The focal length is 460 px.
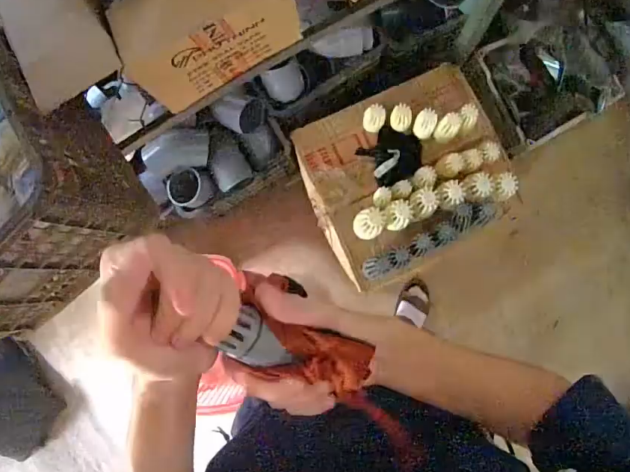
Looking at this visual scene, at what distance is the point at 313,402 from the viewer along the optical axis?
30.9cm

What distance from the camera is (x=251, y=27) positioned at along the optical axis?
20.71 inches

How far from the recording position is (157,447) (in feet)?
0.966

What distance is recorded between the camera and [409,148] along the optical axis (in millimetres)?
1106

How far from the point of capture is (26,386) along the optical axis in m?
1.268

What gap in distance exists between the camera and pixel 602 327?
154.8cm

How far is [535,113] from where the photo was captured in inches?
47.87

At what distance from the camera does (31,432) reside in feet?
4.496

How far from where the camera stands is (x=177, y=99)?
0.602 m
